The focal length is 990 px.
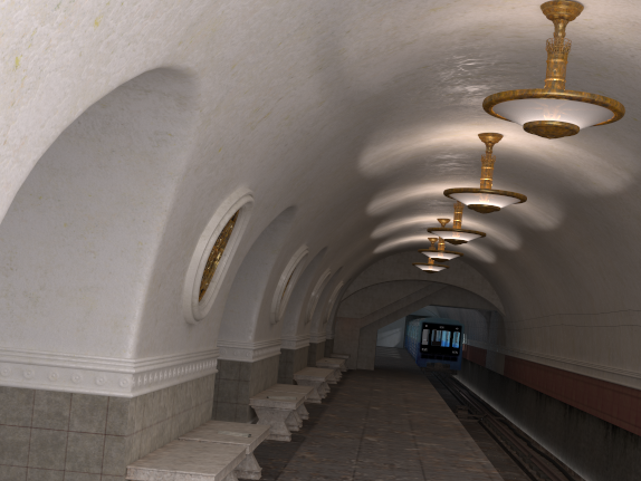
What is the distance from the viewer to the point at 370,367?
3334 centimetres

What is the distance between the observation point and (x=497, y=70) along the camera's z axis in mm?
9020

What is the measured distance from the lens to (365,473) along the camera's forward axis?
1045cm

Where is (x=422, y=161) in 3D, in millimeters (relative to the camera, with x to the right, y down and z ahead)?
(1405, -1083, 13627)

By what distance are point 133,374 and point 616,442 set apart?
38.0 feet

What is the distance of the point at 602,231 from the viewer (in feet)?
47.1

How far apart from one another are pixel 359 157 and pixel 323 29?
17.0ft

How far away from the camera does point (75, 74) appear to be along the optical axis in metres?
4.10

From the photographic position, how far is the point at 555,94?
21.7 ft

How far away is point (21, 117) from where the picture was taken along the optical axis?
12.7 ft

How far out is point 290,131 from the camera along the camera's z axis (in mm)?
8182

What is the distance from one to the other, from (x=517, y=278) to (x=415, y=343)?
81.8ft

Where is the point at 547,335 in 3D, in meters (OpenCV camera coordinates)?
(5.41, 2.26, 23.26)

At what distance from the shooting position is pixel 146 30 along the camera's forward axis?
4.46 metres

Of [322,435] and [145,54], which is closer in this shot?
[145,54]

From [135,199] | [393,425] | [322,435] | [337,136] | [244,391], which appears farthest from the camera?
[393,425]

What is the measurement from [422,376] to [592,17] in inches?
998

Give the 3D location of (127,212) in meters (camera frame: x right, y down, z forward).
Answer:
(-1.25, -0.18, 6.55)

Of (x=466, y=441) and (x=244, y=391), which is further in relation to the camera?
(x=466, y=441)

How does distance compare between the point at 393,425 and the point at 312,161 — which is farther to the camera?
the point at 393,425

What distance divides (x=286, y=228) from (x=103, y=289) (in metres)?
5.48

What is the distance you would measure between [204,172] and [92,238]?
877mm

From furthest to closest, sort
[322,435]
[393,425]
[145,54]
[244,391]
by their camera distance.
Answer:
[393,425] → [322,435] → [244,391] → [145,54]
